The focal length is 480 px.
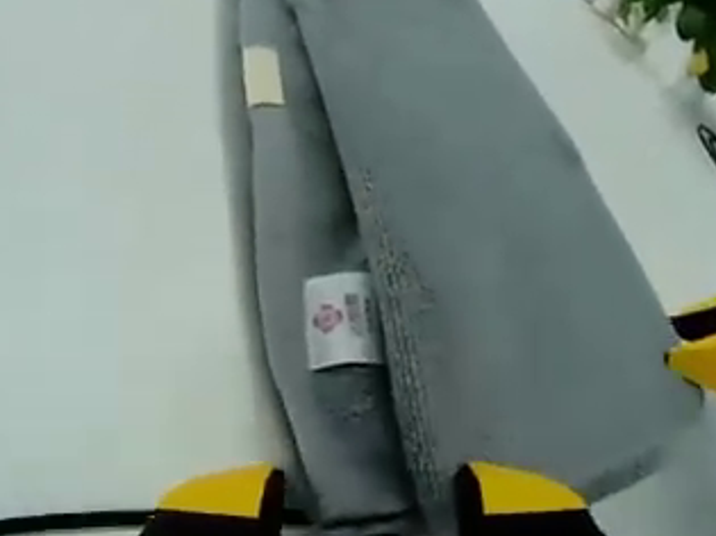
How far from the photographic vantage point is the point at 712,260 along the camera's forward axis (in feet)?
1.12

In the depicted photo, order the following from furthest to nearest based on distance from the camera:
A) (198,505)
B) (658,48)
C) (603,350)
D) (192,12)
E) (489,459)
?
(658,48)
(192,12)
(603,350)
(489,459)
(198,505)

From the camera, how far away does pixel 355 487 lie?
12.9 centimetres

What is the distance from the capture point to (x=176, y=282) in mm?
147

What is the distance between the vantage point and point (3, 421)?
0.10 m

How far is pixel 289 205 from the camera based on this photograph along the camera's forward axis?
172 mm

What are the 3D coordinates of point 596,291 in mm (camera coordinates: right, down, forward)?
(106, 11, 197)

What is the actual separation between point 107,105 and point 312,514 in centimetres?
17.0

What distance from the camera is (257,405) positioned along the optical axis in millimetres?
137

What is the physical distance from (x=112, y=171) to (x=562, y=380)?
182 mm

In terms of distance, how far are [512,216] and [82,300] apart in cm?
16.9

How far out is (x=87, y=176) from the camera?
0.502 feet

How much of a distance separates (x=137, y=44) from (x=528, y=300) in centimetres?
21.1

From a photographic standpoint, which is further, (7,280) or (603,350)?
(603,350)

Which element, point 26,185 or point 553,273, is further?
point 553,273

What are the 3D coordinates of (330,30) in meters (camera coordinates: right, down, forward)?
(-0.016, -0.124, 0.231)

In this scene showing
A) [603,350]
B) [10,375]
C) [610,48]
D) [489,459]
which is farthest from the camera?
[610,48]

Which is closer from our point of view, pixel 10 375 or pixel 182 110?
pixel 10 375

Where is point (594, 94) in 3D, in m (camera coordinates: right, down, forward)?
(0.230, -0.170, 0.410)

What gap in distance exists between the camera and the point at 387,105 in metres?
0.21

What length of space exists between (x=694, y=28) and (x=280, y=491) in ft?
2.43

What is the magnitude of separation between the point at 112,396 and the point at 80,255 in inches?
1.86

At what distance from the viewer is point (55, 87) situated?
0.545 ft
